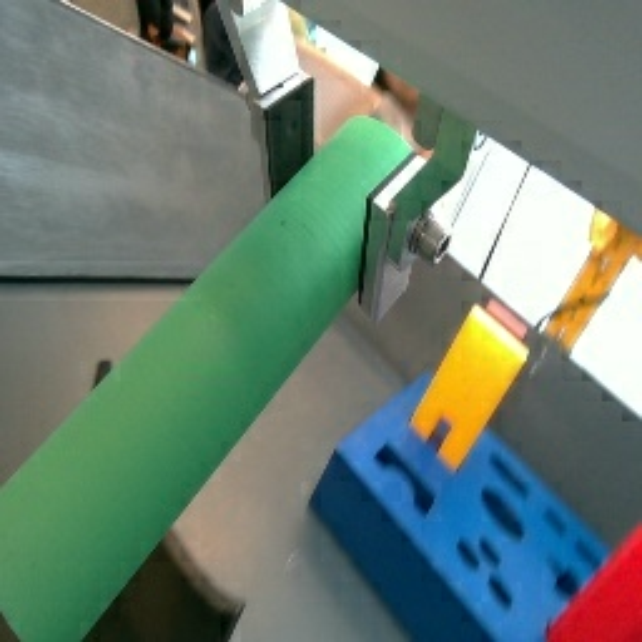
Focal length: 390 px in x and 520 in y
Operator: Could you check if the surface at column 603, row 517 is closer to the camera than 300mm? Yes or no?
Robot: no
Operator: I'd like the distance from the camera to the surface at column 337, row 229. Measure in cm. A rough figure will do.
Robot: About 12cm from the camera.
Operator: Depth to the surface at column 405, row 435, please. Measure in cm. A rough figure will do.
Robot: Its depth is about 36cm.
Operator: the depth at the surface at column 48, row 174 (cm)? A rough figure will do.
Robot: Looks like 35cm.
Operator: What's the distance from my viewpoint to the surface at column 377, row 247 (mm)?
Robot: That's 117mm.
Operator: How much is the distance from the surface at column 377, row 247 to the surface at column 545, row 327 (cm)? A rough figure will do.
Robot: Roughly 50cm.
